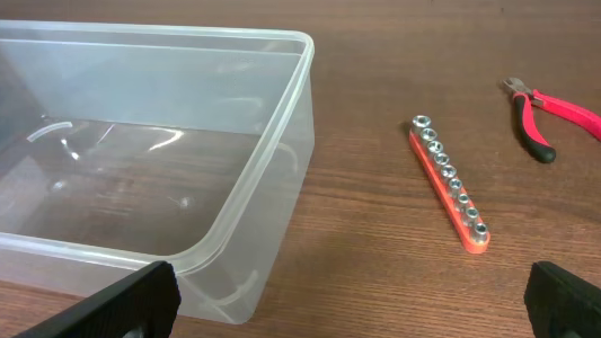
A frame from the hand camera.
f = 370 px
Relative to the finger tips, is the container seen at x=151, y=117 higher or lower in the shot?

higher

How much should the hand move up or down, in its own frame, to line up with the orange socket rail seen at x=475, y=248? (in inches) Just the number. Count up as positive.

-3.5

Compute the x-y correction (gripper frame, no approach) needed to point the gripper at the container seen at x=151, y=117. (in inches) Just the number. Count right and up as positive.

-7.6, -2.0

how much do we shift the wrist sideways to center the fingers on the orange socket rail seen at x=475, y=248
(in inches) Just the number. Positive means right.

3.3

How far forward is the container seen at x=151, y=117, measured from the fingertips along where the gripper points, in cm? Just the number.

26.1

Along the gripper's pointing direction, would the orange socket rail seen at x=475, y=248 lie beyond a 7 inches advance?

no

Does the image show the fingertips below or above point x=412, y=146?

below

